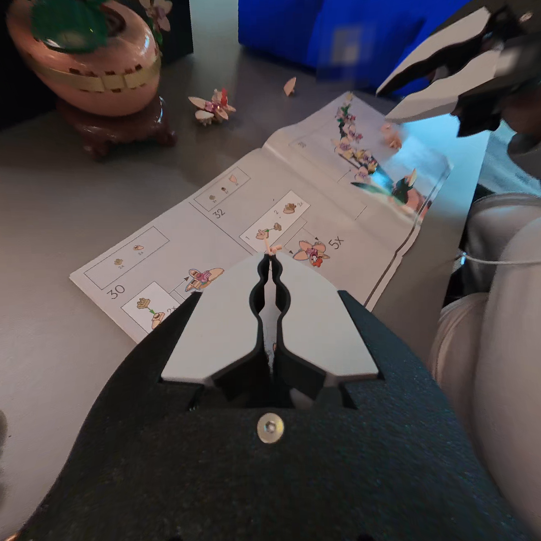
nearest to cam (the open instruction booklet seen at column 263, row 204|the table seen at column 290, row 86) = The open instruction booklet.
nearest to cam (the point at column 289, row 32|the pink lego pot seen at column 88, row 67) = The pink lego pot seen at column 88, row 67.
nearest to cam (the point at column 169, row 40|the point at column 62, row 35) = The point at column 62, row 35.
nearest to cam (the point at column 503, row 268|the point at column 464, row 239) = The point at column 503, row 268.
nearest to cam (the point at column 242, row 113|the point at column 227, row 57) = The point at column 242, row 113.
